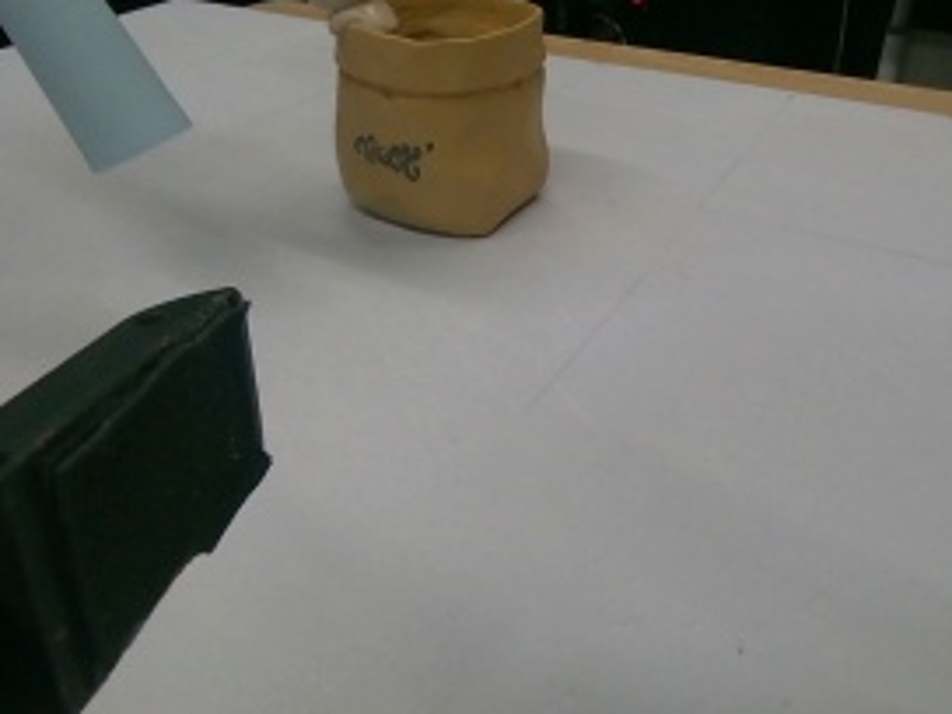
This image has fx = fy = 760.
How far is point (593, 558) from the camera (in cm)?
17.4
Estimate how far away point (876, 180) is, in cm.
32.8
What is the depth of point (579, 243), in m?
0.290
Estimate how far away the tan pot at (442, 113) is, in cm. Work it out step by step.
Physical span: about 7.7 cm
Edges: (337, 113), (540, 113)
Apparent span = 540 - 337 = 203 px
Distance = focal length * physical span / apparent span = 760 * 7.7 / 203 = 28.8 cm
